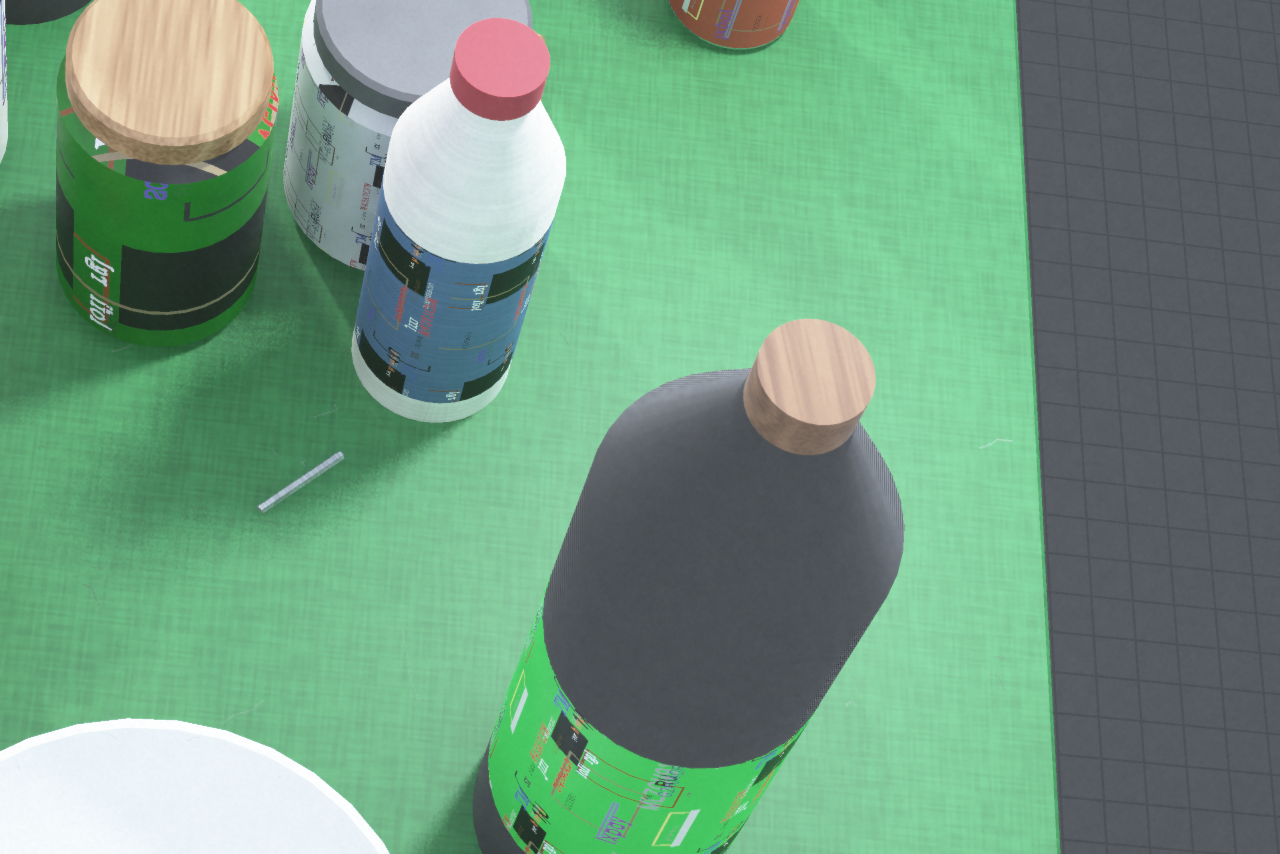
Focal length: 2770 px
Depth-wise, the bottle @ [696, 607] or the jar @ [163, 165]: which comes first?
the bottle

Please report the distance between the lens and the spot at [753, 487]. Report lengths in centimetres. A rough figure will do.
70 cm

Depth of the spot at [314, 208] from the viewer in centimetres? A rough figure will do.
101 cm

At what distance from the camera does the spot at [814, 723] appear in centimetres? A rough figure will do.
98 cm

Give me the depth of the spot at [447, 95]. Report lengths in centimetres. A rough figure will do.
88 cm

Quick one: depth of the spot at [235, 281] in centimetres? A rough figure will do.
98 cm

